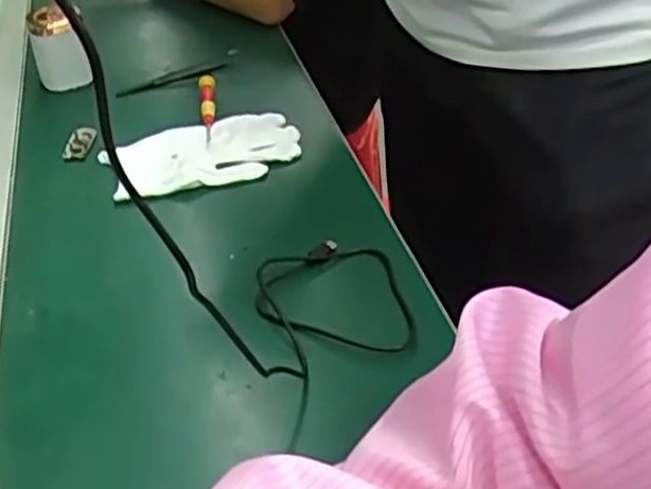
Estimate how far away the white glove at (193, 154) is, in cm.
68.5
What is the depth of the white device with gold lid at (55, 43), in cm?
78.9
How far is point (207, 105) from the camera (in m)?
0.719
